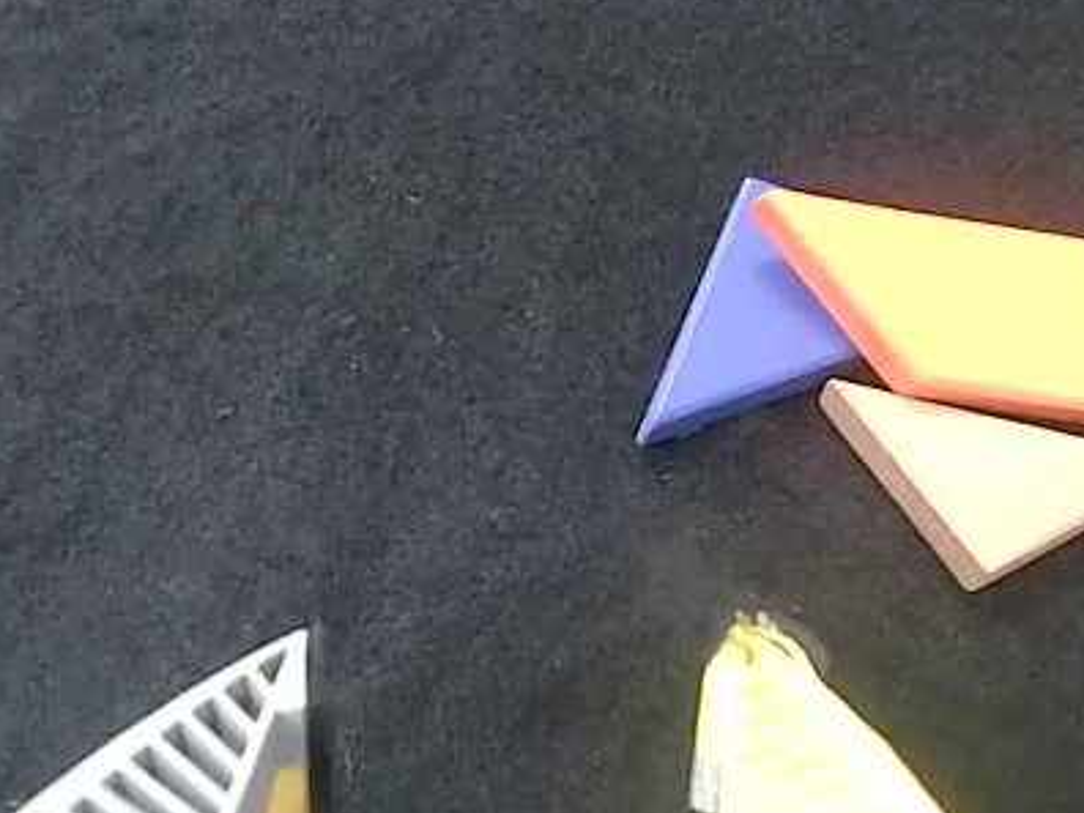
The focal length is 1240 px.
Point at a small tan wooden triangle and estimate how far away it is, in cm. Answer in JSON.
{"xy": [997, 491], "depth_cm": 17.1}
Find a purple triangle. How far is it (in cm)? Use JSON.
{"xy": [759, 340], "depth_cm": 18.1}
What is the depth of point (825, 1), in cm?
22.0
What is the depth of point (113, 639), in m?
0.18
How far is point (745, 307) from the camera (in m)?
0.18
